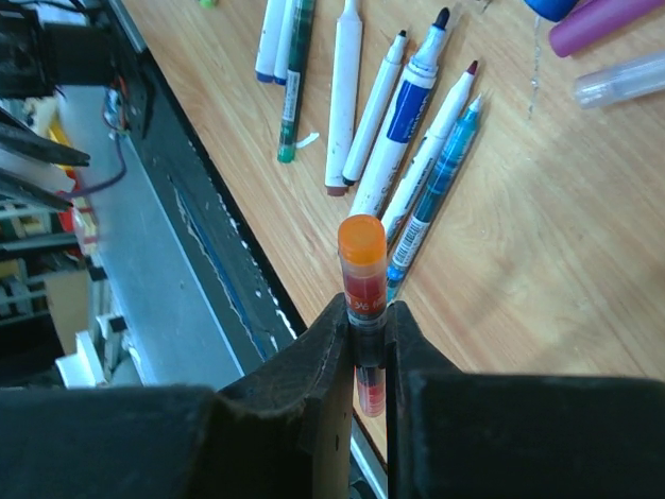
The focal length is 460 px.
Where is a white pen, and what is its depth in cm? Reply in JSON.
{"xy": [389, 69], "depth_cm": 21.3}
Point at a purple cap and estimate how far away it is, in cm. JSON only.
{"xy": [574, 37], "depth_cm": 14.8}
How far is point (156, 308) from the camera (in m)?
0.622
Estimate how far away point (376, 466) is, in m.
0.316
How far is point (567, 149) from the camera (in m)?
0.167
